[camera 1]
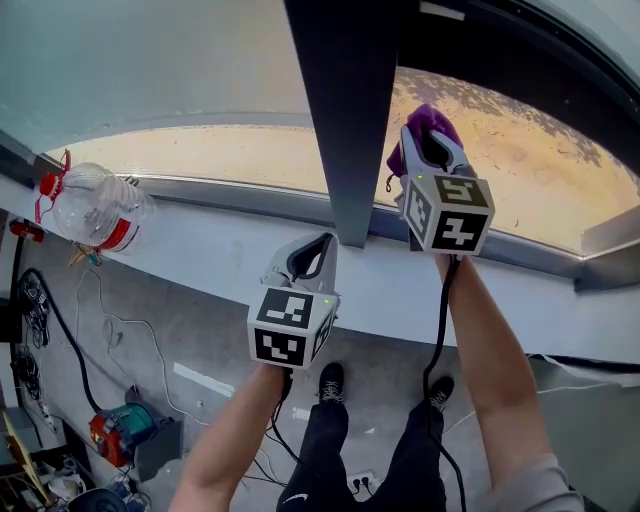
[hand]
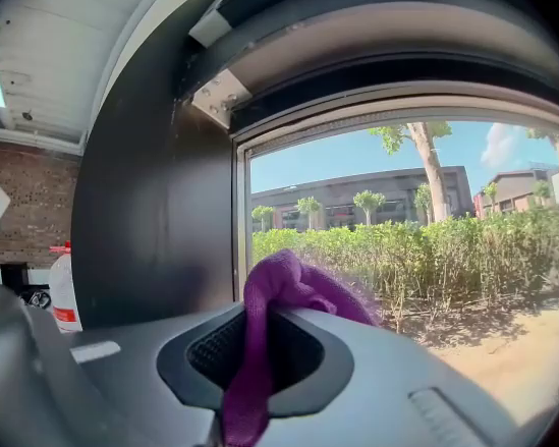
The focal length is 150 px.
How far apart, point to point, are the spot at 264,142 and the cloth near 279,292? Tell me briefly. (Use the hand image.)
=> Estimated: 147 millimeters.
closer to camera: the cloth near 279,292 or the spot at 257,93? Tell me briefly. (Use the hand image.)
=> It's the cloth near 279,292.
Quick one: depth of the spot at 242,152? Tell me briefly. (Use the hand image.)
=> Looks like 155 millimeters.
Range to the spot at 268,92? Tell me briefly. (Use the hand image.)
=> 118 millimeters.
